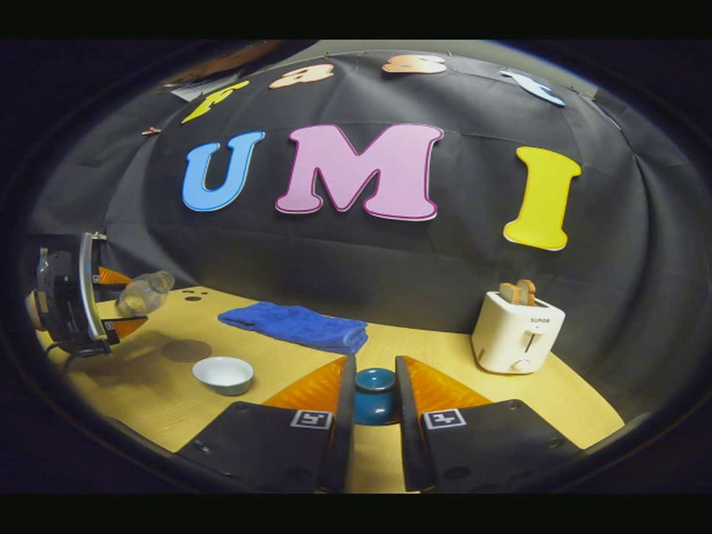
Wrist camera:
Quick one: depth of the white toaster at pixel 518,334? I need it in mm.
269
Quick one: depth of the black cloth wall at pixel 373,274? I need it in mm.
509
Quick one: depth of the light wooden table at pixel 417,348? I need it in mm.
418
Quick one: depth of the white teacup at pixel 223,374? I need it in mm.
232
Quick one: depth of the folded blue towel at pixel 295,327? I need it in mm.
465
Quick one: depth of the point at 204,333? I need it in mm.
366
